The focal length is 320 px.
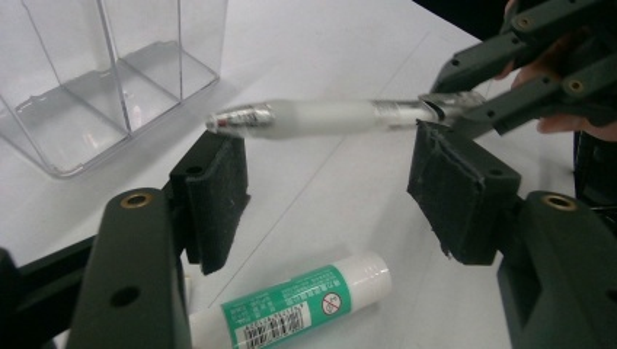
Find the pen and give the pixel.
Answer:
[320,118]

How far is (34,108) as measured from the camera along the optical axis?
179 mm

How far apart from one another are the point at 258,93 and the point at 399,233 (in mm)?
145

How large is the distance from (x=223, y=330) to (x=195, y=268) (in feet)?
0.142

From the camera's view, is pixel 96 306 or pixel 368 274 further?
pixel 368 274

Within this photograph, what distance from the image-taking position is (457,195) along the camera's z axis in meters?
0.084

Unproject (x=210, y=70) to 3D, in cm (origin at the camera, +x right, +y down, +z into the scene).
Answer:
(-6.9, -7.4, 22.2)

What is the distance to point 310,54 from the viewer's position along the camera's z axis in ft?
0.957

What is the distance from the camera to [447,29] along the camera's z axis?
1.362 ft

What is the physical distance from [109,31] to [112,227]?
0.110 m

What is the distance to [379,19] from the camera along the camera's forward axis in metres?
0.373

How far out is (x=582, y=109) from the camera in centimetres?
12.7

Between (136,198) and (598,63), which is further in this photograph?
(598,63)

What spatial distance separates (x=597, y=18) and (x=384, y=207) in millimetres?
143

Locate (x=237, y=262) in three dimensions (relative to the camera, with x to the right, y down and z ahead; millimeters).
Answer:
(-37, 46, 166)

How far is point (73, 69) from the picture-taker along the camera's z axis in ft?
0.434

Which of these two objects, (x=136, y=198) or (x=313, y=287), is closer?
(x=136, y=198)

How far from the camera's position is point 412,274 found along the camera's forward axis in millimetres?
193
